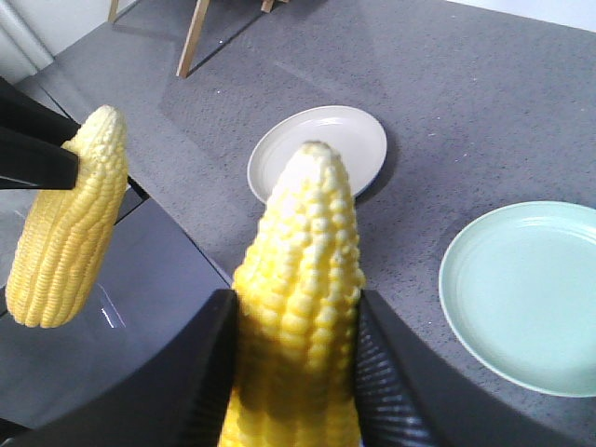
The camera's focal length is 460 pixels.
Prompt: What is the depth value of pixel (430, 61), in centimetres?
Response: 70.6 centimetres

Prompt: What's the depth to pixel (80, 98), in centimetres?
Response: 101.6 centimetres

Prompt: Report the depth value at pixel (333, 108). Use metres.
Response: 0.681 metres

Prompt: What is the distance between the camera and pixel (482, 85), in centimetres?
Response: 63.9 centimetres

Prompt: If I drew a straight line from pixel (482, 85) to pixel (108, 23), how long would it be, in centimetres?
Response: 103.0 centimetres

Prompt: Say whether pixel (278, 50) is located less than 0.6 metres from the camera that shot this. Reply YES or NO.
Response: NO

